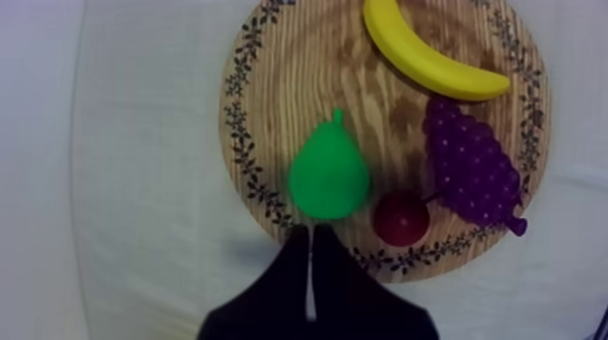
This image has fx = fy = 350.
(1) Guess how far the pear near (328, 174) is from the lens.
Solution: 28.5 centimetres
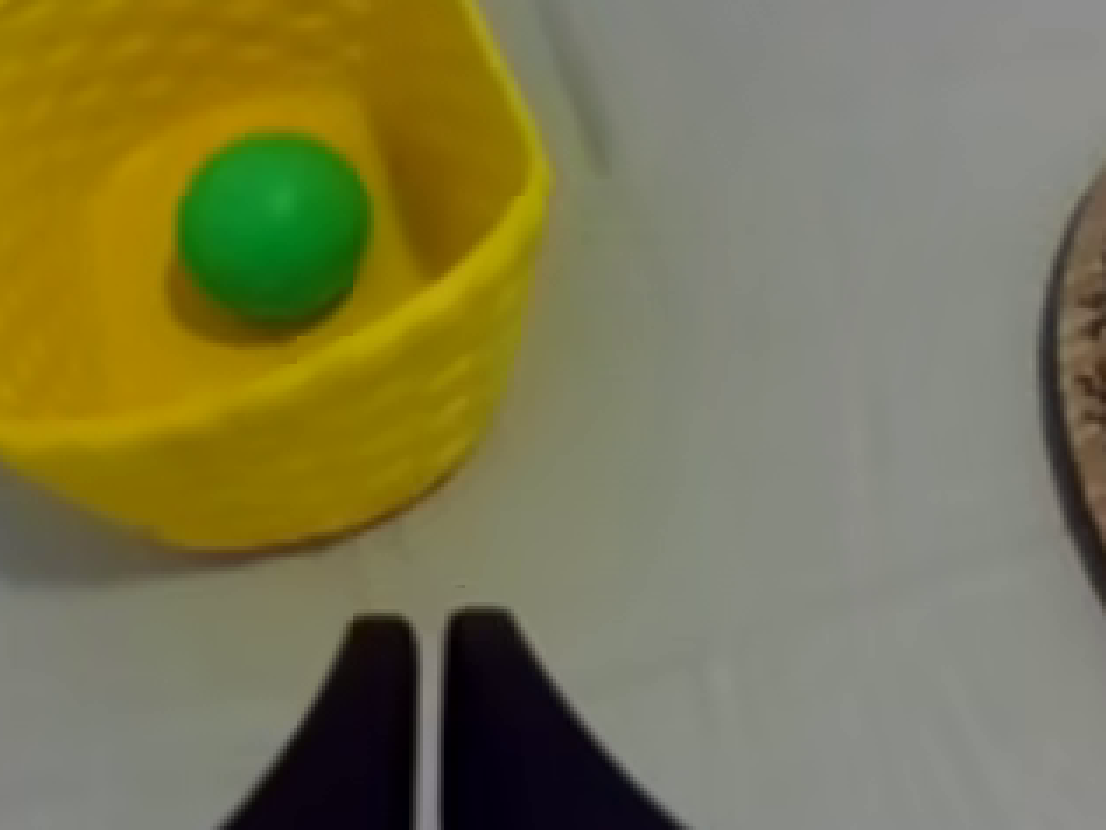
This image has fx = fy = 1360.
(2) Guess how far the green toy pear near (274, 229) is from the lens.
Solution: 44.9 centimetres
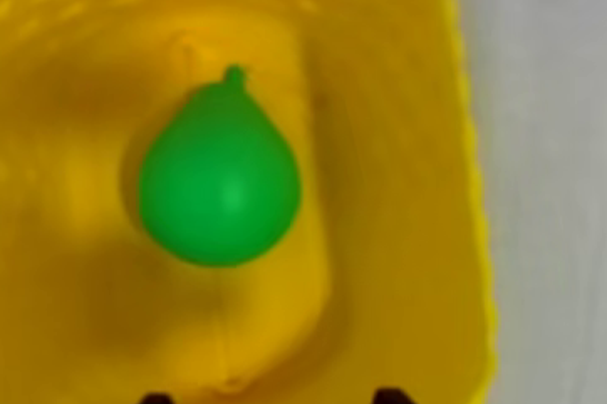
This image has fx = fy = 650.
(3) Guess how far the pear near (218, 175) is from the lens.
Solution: 23.9 centimetres
